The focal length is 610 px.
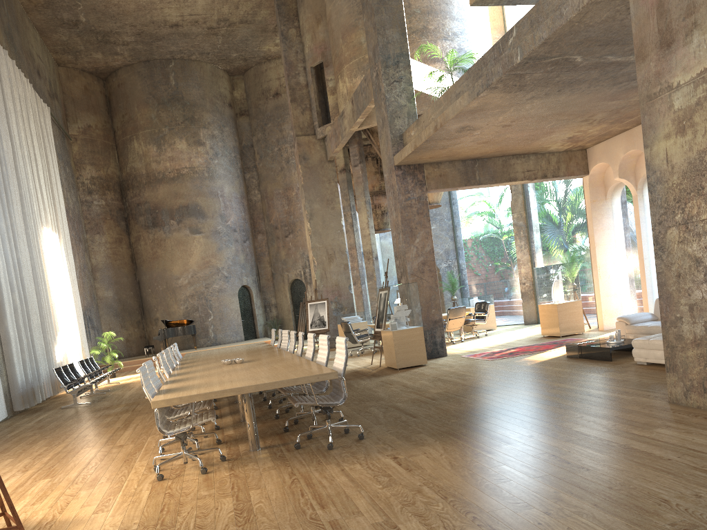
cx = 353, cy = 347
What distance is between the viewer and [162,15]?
20.1m

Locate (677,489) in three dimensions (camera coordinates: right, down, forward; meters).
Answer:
(1.91, 0.84, 3.58)

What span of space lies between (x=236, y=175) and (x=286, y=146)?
94.1 inches

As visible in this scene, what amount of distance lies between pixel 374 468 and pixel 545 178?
9663 mm

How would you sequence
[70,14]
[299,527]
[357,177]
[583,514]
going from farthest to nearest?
[70,14]
[357,177]
[299,527]
[583,514]

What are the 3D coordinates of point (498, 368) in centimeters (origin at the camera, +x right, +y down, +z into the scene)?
(229, 33, 959)

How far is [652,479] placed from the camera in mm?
3802

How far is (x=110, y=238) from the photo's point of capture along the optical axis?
78.6ft

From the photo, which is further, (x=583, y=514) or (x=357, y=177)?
(x=357, y=177)

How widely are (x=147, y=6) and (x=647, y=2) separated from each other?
61.0 feet

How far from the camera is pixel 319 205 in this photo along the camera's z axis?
18494 mm

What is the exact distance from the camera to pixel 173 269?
2394 cm

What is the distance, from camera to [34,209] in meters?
15.5

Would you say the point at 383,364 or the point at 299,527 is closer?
the point at 299,527

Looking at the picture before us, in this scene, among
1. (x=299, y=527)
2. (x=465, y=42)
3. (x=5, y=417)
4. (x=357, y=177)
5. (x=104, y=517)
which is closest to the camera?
(x=299, y=527)

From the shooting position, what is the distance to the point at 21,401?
1225 centimetres

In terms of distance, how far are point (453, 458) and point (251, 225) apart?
22.8 m

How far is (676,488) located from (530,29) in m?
5.81

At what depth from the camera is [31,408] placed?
13211mm

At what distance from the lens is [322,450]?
575 centimetres

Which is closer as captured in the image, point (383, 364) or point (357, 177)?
point (383, 364)

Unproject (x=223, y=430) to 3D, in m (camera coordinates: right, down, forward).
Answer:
(-1.59, 1.03, 7.43)

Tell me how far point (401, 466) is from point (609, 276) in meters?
10.0
